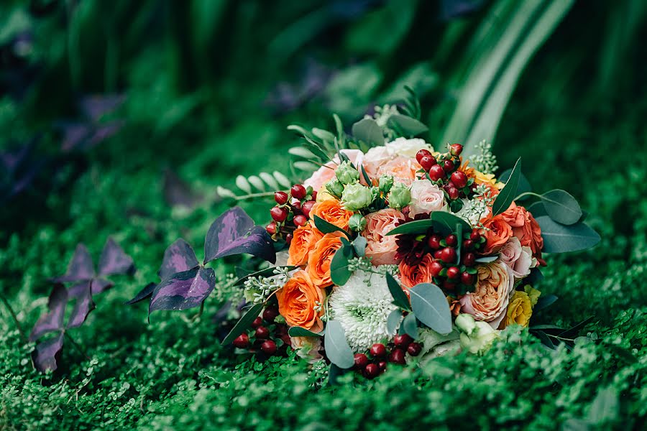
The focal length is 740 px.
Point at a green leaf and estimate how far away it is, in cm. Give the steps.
Location: (566, 236)
Endpoints: (541, 232), (599, 241)
Size in pixels = √((599 - 541)² + (241 - 232)²) = 59 px
Physical size ≈ 4.9 cm
Depth = focal length × physical size / size in pixels = 740 × 4.9 / 59 = 61.5 cm
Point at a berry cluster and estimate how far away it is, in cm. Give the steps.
Location: (385, 355)
Endpoints: (355, 369), (418, 343)
Size in pixels = √((418 - 355)² + (369 - 343)²) = 68 px
Physical size ≈ 5.4 cm
Depth = focal length × physical size / size in pixels = 740 × 5.4 / 68 = 58.8 cm
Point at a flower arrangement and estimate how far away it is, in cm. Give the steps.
Location: (381, 248)
Endpoints: (136, 298), (582, 223)
Size in pixels = √((582 - 136)² + (298 - 223)²) = 452 px
Physical size ≈ 36.3 cm
Depth = focal length × physical size / size in pixels = 740 × 36.3 / 452 = 59.4 cm
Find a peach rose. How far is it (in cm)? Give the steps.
Location: (489, 294)
Endpoints: (479, 320), (502, 263)
Size in pixels = √((502 - 479)² + (320 - 263)²) = 61 px
Physical size ≈ 4.8 cm
Depth = focal length × physical size / size in pixels = 740 × 4.8 / 61 = 58.2 cm
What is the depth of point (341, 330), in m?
0.578
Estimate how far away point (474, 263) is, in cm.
57.3
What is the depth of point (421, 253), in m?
0.587
